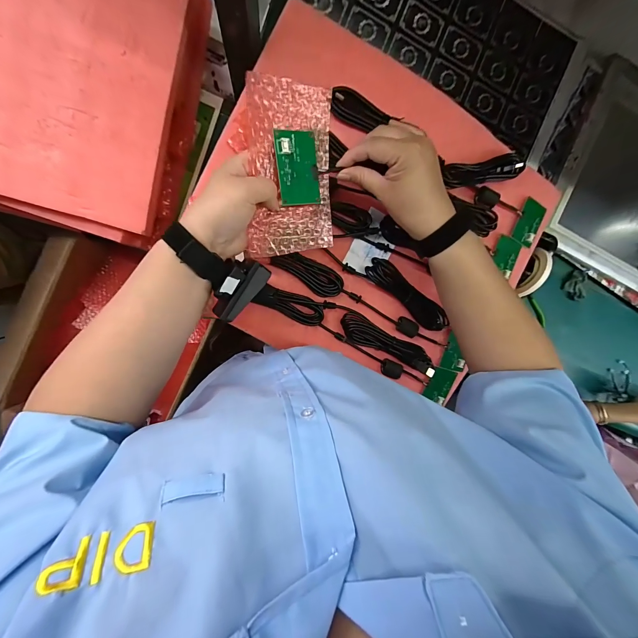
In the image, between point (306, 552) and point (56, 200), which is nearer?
point (306, 552)

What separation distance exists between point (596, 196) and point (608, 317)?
0.435 metres

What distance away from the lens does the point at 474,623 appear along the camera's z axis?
0.133 m

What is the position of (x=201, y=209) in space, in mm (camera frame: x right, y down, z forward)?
(-105, -98, 264)

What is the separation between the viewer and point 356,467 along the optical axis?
0.204 metres

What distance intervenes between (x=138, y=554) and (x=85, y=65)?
21.96 inches

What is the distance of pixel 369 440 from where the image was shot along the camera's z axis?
0.709 feet

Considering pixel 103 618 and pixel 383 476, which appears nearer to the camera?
pixel 103 618

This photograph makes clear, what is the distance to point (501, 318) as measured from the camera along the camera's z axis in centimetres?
31.5

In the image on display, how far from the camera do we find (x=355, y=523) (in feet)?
0.592

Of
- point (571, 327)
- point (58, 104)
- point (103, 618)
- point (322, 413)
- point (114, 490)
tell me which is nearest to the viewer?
point (103, 618)

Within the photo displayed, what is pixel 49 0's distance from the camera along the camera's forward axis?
1.207 feet

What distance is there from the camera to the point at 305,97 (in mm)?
294

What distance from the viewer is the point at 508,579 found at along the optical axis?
6.42 inches

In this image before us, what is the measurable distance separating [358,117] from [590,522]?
0.470 metres

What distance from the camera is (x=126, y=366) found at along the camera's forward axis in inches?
10.44

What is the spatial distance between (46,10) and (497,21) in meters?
0.765

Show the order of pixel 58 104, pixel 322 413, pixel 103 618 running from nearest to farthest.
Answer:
1. pixel 103 618
2. pixel 322 413
3. pixel 58 104

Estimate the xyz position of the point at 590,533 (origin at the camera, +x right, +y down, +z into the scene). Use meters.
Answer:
(0.167, 0.132, 0.182)

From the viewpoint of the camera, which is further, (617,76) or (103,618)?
(617,76)

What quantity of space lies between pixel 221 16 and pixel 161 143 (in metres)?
0.173

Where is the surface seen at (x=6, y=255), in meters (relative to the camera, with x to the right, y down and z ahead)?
(-0.696, -0.142, 0.658)

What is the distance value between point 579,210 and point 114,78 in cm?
127.4
